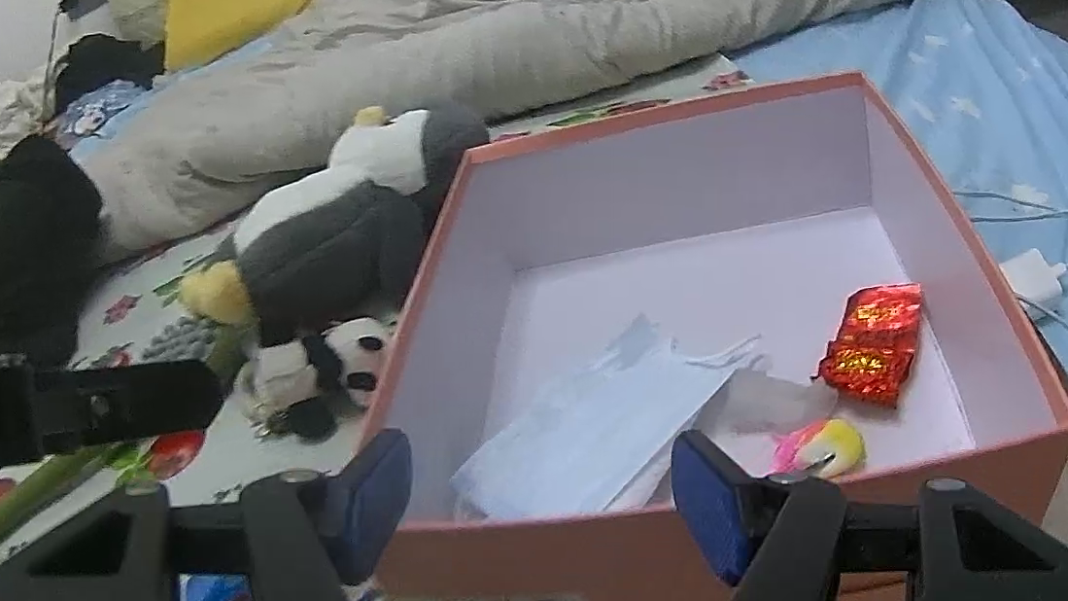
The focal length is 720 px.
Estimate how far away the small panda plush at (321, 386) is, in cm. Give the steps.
Real span ≈ 7.3 cm
Endpoints: (305, 335), (335, 428)
Span in pixels = √((335 − 305)² + (428 − 335)²) = 98 px
Depth = focal length × real span / span in pixels = 720 × 7.3 / 98 = 53.6 cm
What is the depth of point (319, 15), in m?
1.24
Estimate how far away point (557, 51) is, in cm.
78.2
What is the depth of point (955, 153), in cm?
54.8
